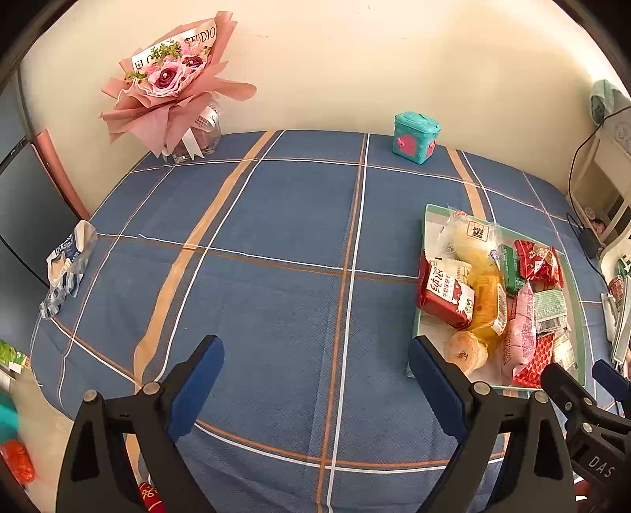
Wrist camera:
the spot at (483, 332) distance to camera = 190 mm.
the spot at (269, 448) distance from viewpoint = 179 mm.
distant one of the spot at (205, 154), the spot at (409, 241) = The spot at (205, 154).
